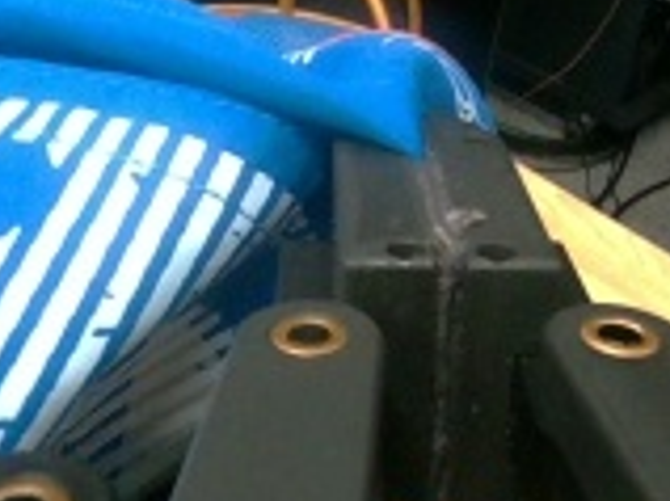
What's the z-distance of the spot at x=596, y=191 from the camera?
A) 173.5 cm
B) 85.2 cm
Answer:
A
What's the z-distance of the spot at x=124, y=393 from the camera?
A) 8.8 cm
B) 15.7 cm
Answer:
A
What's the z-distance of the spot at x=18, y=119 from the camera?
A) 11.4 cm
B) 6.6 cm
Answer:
A
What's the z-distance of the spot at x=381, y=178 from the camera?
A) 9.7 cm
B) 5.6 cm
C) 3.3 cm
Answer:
A
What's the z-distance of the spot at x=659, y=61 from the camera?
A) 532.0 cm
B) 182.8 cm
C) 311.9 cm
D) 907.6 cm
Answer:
B
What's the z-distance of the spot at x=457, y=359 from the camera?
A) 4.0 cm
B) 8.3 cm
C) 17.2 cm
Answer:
B
